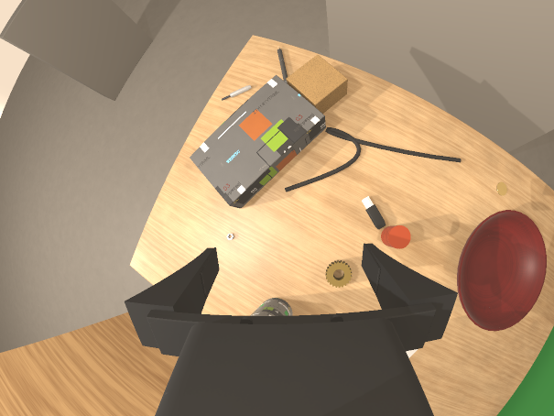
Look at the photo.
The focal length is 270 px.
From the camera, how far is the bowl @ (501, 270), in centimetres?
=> 32.2cm.
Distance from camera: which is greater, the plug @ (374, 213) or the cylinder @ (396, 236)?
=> The plug.
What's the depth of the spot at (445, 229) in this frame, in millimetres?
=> 355mm.
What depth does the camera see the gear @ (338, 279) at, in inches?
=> 14.4in.
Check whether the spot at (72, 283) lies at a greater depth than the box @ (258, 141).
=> Yes.
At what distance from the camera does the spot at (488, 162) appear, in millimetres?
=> 345mm.
